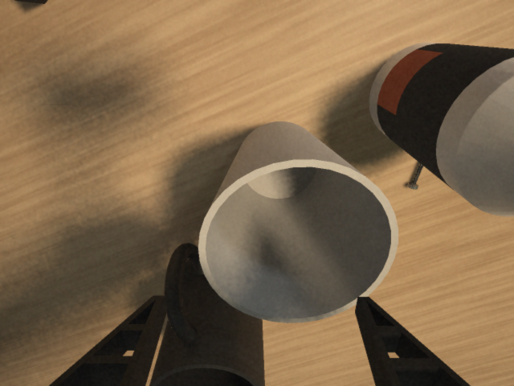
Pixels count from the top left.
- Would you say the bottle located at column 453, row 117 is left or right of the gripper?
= right
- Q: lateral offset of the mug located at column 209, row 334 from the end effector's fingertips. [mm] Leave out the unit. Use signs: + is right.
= -30
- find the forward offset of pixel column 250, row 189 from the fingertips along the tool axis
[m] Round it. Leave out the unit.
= 0.12
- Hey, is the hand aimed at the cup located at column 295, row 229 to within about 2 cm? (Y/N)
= N
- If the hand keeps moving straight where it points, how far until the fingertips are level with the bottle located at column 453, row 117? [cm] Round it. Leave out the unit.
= 4
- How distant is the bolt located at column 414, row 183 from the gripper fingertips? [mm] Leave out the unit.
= 166
